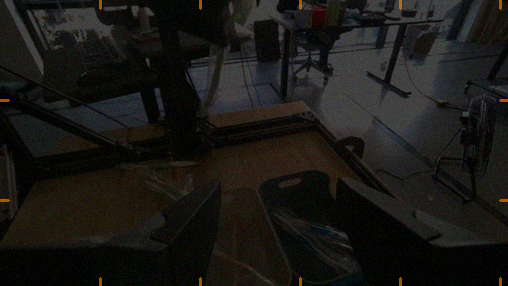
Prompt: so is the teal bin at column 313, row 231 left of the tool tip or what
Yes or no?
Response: No

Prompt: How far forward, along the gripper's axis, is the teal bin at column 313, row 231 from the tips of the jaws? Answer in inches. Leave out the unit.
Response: 10.1

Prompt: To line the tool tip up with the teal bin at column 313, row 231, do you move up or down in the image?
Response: down

